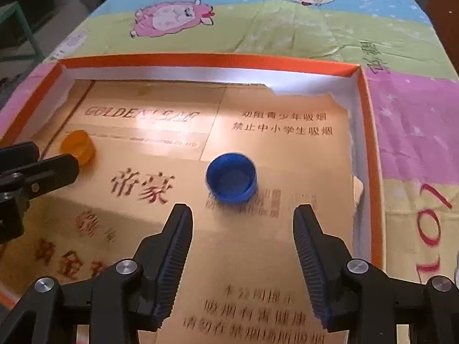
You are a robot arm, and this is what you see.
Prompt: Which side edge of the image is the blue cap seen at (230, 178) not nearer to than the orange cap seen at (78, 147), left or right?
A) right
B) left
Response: B)

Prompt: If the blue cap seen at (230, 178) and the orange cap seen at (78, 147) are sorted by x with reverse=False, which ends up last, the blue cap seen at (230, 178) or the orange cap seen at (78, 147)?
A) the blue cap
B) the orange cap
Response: A)

